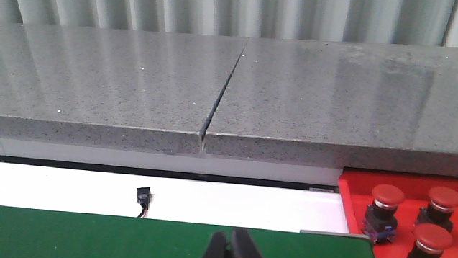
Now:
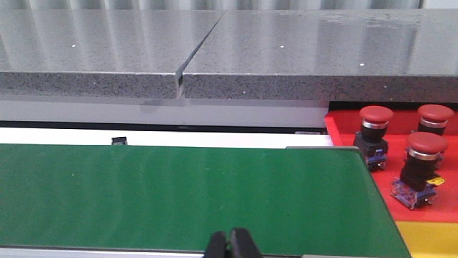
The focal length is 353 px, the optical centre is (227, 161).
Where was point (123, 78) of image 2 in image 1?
[150, 133]
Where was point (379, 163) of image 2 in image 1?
[388, 237]
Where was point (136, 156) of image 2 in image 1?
[162, 231]
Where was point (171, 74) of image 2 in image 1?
[195, 133]
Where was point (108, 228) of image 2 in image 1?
out of view
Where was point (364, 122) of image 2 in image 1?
[376, 201]
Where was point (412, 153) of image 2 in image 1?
[418, 244]
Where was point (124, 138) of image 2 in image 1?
[148, 189]
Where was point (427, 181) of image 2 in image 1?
out of view
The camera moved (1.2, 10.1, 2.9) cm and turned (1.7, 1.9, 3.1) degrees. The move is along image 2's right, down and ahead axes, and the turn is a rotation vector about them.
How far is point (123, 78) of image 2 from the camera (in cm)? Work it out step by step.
In image 1: (150, 133)
Lens distortion: small
Corrected for the turn = (150, 133) rotated by (-1.7, -1.9, -3.1) degrees = (137, 148)
Shift in y = 148 - 78 = 70 px
Pixels from centre = 148 - 161 = -13 px
Depth = (focal length * move down - pixels from centre * move ahead) / shift = (353 * 10.1 - (-13) * 2.9) / 70 = (3565.3 - (-37.7)) / 70 = 3603 / 70 = 51.5 cm
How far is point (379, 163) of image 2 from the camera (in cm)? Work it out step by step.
In image 1: (388, 237)
Lens distortion: small
Corrected for the turn = (388, 237) rotated by (-1.7, -1.9, -3.1) degrees = (379, 238)
Shift in y = 238 - 163 = 75 px
Pixels from centre = 238 - 161 = 77 px
Depth = (focal length * move down - pixels from centre * move ahead) / shift = (353 * 10.1 - 77 * 2.9) / 75 = (3565.3 - 223.3) / 75 = 3342 / 75 = 44.6 cm
